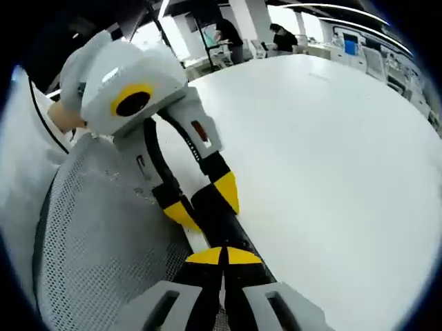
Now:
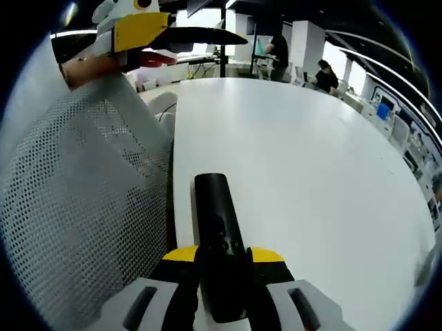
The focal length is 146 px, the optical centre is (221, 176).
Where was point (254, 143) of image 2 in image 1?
[239, 132]
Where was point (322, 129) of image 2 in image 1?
[299, 90]
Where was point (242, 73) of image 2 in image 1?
[204, 69]
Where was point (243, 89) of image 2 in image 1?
[211, 85]
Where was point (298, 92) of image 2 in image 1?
[263, 64]
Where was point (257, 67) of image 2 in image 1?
[215, 58]
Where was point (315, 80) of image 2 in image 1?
[275, 45]
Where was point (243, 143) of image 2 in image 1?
[229, 137]
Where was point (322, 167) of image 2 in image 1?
[312, 128]
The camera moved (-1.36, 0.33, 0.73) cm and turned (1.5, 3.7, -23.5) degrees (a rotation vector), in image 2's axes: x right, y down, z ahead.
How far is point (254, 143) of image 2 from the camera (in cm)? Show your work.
In image 1: (239, 132)
Lens distortion: small
With the camera's turn undone = (239, 132) rotated by (-1.5, -3.7, 23.5) degrees = (245, 145)
Shift in x = 245 - 254 = -9 px, too small to triangulate
Estimated depth ≈ 23.6 cm
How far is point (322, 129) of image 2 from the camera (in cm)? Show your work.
In image 1: (299, 90)
Lens distortion: too large to triangulate
Estimated depth ≈ 30.1 cm
